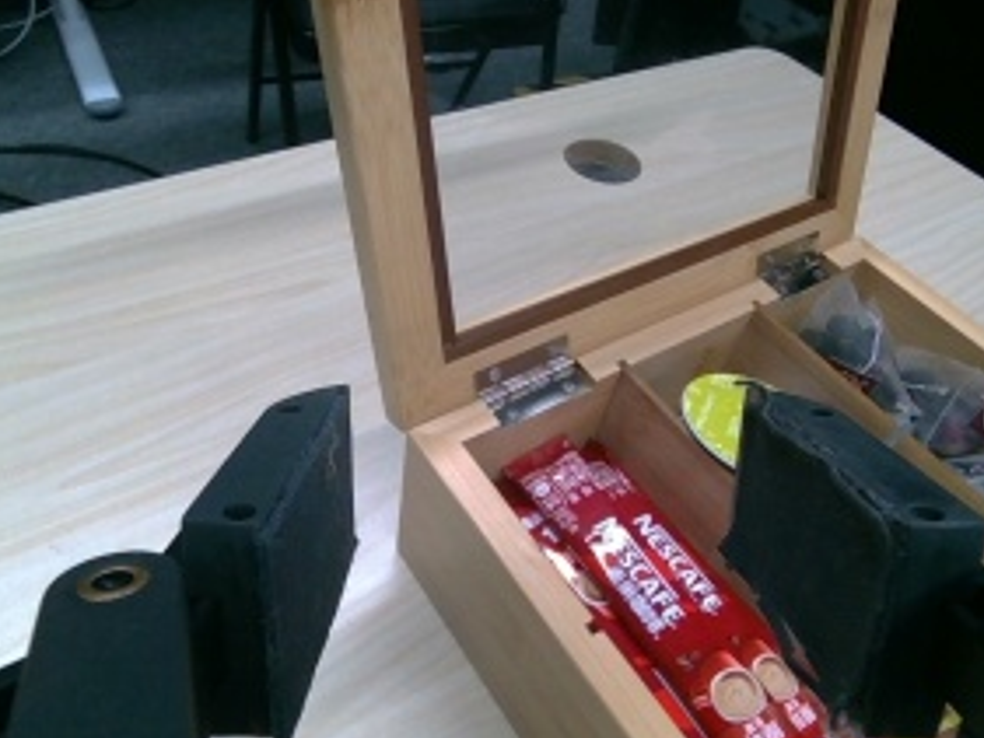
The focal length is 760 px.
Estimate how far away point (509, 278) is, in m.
0.244
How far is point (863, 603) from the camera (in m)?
0.075
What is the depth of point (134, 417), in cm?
31.3
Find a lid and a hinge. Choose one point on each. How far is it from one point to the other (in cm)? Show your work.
Lid: at (628, 180), depth ≈ 26.0 cm
Hinge: at (537, 379), depth ≈ 25.3 cm
Gap across the image ≈ 7.6 cm
Depth gap = 26.0 - 25.3 = 0.7 cm
Straight-line distance = sqrt(gap across the image^2 + depth gap^2) = sqrt(7.6^2 + 0.7^2) = 7.6 cm
